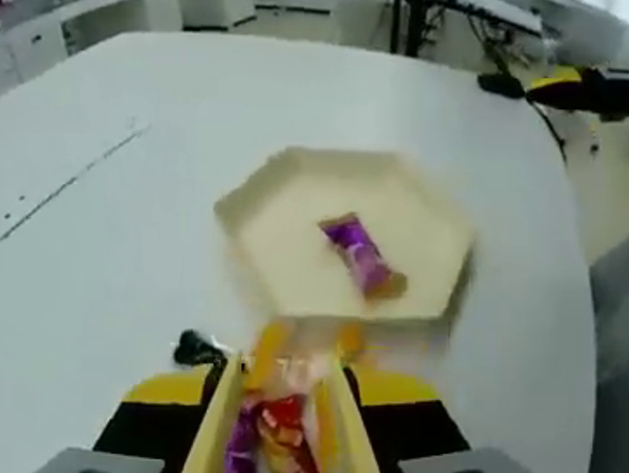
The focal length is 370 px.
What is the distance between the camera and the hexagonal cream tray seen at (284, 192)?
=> Approximately 35.6 centimetres.
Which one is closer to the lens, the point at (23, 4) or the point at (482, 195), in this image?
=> That's the point at (482, 195).
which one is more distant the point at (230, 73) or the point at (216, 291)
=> The point at (230, 73), it's more distant.
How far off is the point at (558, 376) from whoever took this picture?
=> 22.3 centimetres, roughly.
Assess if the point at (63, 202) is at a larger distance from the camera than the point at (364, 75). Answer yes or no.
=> No
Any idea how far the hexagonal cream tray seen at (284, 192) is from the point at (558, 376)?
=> About 29.9 centimetres apart.
